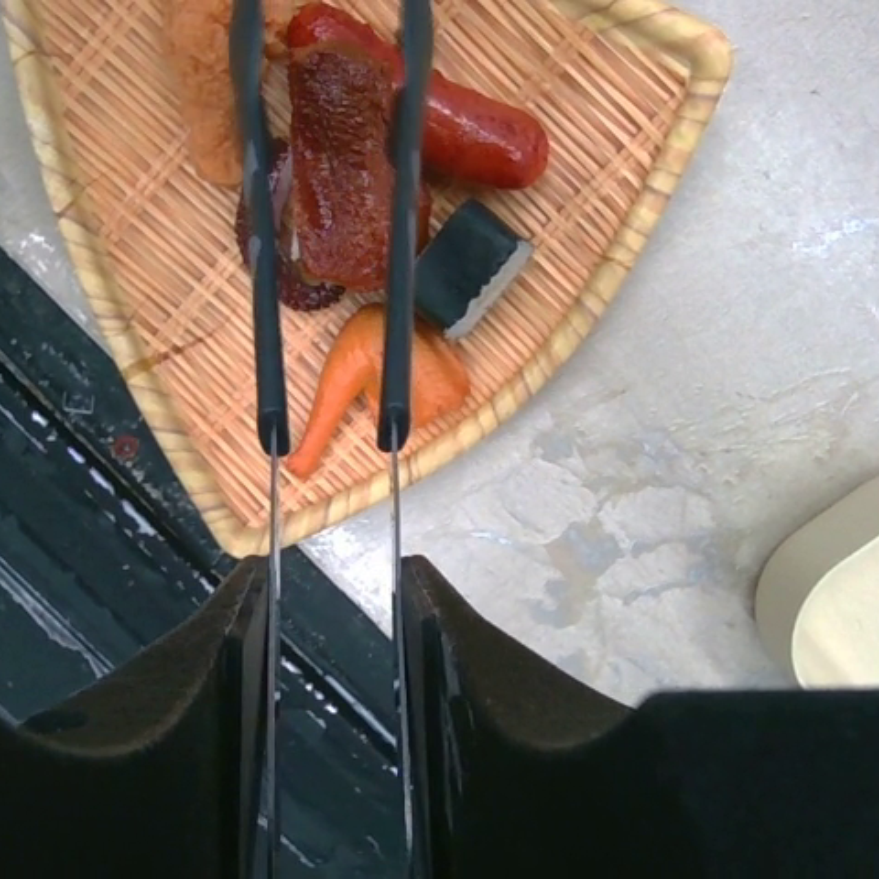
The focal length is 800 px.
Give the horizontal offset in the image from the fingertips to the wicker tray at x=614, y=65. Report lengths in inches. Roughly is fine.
3 in to the right.
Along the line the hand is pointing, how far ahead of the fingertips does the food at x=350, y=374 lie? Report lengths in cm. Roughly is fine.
13 cm.
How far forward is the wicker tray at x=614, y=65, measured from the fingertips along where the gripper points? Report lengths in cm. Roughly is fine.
18 cm.
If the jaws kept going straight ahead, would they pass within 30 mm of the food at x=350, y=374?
No.
